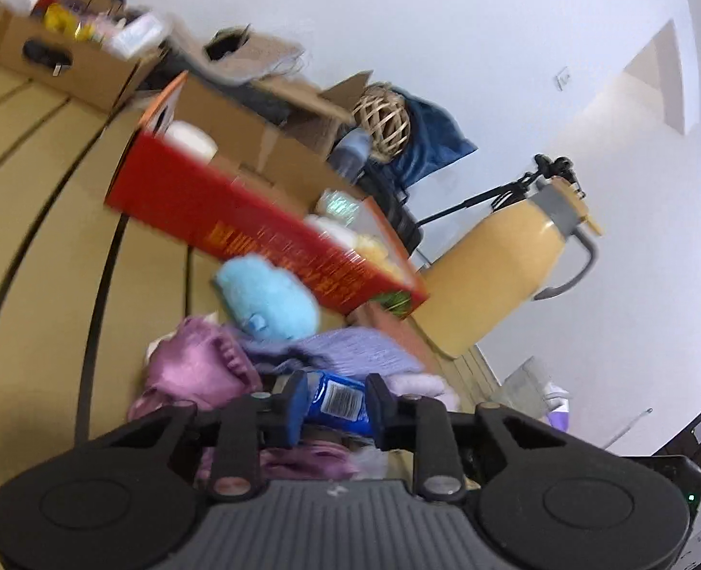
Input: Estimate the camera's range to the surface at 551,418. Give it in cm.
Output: 46.7 cm
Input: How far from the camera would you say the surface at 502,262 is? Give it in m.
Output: 0.456 m
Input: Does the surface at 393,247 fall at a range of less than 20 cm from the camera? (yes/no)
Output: No
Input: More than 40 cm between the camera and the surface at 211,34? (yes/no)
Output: Yes
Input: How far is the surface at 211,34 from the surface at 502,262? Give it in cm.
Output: 86.0 cm
